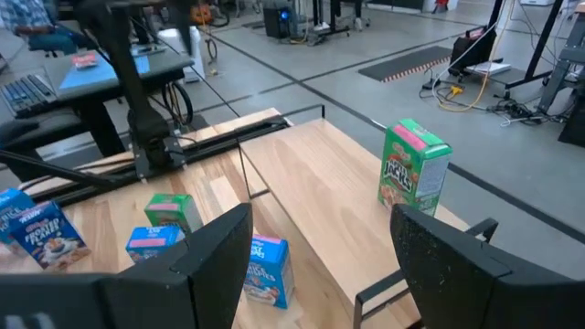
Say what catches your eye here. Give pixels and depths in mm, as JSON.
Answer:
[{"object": "shelf", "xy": [337, 201], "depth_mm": 446}]

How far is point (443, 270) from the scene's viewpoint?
0.242 ft

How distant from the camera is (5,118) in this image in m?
0.978

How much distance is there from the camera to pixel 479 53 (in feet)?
9.643

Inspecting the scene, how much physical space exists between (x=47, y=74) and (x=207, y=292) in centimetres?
144.8

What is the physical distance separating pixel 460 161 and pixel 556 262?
33.04 inches

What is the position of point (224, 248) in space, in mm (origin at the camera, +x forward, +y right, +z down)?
(77, -19, 21)

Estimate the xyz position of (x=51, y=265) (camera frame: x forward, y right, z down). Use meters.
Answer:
(0.547, -0.457, 0.185)

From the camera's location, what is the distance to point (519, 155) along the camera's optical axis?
6.787ft

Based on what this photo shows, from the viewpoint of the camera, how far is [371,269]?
353 mm

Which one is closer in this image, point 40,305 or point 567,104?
point 40,305

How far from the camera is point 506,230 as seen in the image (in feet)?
5.135

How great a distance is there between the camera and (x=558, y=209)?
5.424ft

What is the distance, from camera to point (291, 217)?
16.89 inches

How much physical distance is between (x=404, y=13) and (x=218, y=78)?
13.627 ft

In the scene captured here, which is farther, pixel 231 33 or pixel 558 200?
pixel 231 33

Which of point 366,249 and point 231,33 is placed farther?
point 231,33

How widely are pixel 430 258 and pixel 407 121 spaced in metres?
0.321
